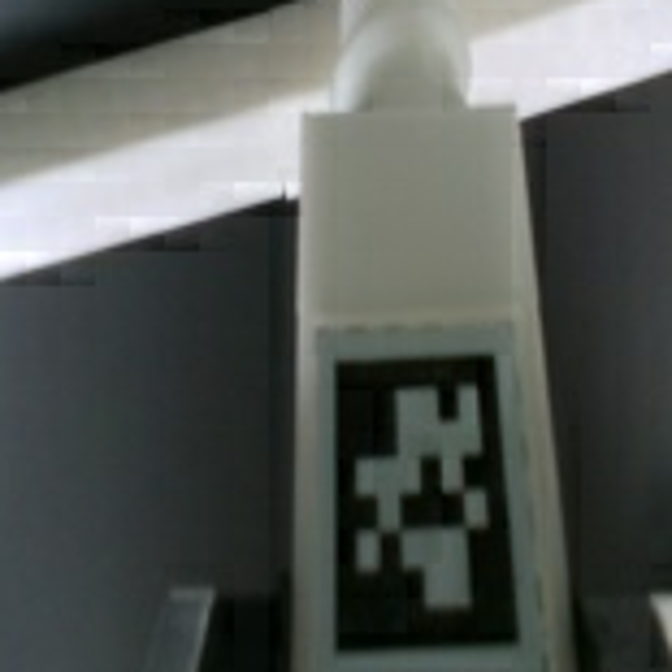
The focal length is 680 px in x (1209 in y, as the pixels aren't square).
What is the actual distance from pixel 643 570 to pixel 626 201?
0.17 meters

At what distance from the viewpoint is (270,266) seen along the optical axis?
275 mm

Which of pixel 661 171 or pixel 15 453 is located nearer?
pixel 661 171

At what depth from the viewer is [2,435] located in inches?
12.17

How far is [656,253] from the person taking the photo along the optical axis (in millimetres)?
280

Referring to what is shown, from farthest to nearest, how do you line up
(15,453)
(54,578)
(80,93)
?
(54,578)
(15,453)
(80,93)

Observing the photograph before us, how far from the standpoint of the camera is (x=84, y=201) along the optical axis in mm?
215

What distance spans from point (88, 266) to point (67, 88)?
0.06 meters

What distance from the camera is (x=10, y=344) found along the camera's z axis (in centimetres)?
28.7

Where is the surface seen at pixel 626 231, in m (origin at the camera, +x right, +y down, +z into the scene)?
(0.120, -0.024, 0.275)

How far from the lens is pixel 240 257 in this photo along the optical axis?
27.3 cm

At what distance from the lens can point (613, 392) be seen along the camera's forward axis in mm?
316

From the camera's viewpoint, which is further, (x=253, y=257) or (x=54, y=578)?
(x=54, y=578)

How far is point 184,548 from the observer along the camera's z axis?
350 millimetres

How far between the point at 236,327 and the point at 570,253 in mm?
140

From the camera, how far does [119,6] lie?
22.4 cm

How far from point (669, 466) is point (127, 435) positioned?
0.26m

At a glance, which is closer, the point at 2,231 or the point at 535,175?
the point at 2,231

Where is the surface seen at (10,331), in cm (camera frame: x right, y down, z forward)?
(-13.0, -0.1, 28.4)

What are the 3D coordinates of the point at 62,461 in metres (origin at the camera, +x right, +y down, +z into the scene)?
(-0.122, 0.031, 0.318)

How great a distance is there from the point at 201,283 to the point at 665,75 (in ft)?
0.60

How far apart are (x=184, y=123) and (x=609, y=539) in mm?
268

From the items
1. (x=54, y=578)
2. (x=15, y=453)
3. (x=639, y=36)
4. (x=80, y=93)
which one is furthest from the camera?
(x=54, y=578)
